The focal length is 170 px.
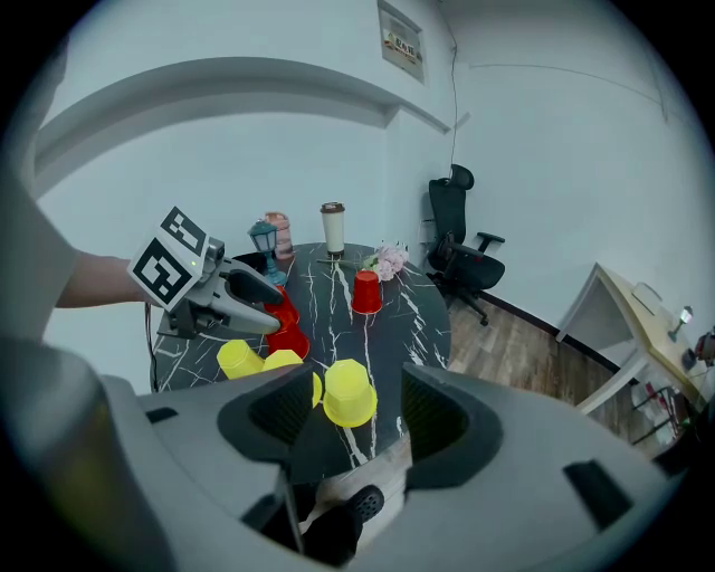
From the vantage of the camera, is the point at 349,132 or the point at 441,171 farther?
the point at 441,171

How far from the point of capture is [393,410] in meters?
0.198

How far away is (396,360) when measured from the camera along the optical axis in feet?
0.877

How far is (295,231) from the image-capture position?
78.9 cm

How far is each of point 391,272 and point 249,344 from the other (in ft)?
1.266

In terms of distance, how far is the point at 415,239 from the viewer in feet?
4.364

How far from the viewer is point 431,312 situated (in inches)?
14.21

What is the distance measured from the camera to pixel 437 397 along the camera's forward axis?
0.061 meters

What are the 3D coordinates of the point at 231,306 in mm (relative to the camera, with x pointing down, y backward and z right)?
(27, -170, -144)

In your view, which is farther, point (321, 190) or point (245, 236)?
point (321, 190)

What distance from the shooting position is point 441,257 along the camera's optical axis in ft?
3.884

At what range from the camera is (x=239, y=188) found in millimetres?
543

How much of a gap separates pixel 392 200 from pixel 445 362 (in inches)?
41.62

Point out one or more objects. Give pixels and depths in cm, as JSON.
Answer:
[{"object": "yellow cup", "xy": [349, 401], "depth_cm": 15.6}]

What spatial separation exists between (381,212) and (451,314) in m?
1.006

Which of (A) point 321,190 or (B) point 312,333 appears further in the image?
(A) point 321,190

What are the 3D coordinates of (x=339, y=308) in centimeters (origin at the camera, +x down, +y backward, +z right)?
(5.8, -38.3, -3.8)

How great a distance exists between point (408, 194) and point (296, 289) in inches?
40.82
